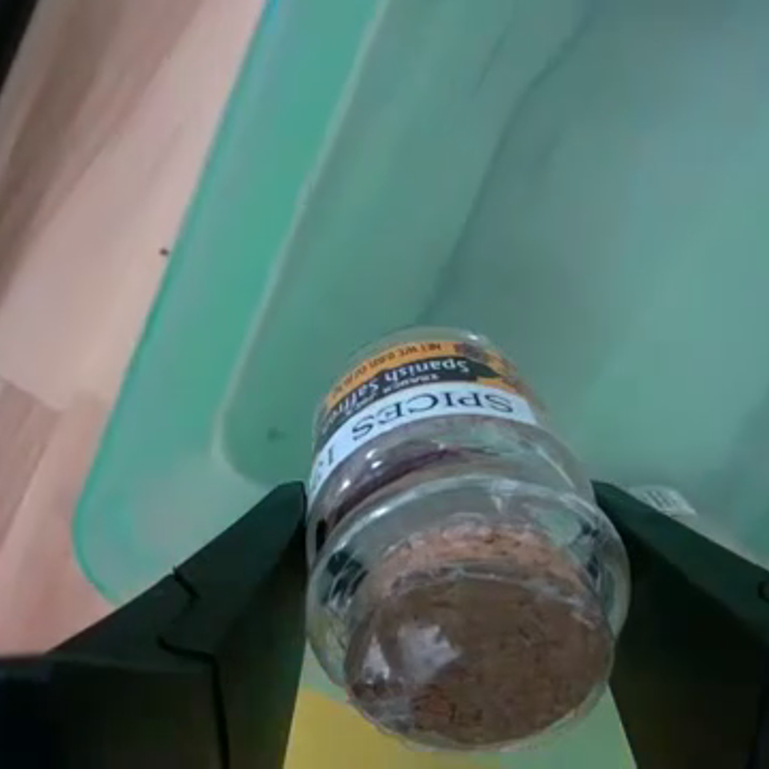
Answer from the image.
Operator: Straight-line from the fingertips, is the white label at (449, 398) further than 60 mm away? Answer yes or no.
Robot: No.
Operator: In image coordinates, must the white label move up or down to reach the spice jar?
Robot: down
